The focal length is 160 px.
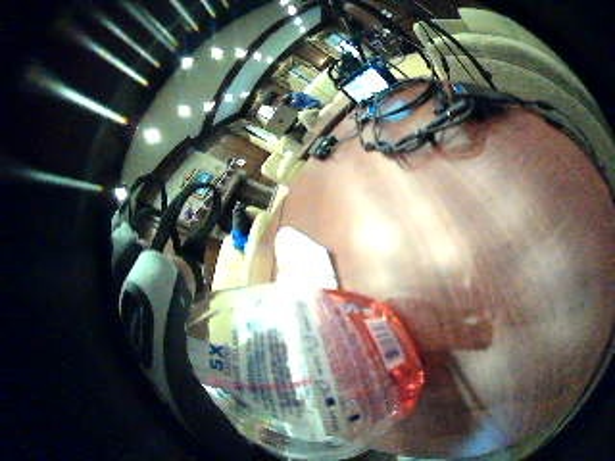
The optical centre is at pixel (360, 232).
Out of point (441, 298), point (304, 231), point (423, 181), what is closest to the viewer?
point (441, 298)

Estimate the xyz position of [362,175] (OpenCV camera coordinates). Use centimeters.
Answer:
(0.2, -8.8, 23.5)

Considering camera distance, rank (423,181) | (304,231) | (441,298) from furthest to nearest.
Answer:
(304,231) → (423,181) → (441,298)

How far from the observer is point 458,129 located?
5.20 inches

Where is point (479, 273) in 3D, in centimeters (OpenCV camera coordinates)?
(8.4, 2.9, 8.7)

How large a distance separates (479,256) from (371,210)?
13.1 cm

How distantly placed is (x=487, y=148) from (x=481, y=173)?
33 millimetres

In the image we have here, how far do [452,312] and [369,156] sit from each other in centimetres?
24.2

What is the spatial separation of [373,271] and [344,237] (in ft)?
0.234

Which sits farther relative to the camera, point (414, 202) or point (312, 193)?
point (312, 193)

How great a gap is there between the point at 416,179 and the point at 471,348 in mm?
163

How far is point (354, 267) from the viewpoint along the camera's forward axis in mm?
177

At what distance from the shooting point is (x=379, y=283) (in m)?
0.146

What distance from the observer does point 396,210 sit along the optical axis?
0.533ft

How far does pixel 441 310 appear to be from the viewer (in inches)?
3.81

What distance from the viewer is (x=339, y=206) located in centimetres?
24.8

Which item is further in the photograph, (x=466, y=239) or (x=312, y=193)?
(x=312, y=193)

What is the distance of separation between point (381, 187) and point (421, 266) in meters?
0.114

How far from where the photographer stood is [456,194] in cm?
11.9

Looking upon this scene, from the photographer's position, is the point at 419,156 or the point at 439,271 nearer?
the point at 439,271

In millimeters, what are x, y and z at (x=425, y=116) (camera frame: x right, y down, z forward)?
(93, -166, 171)

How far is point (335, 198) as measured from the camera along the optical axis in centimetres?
26.7

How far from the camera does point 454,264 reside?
0.338 ft
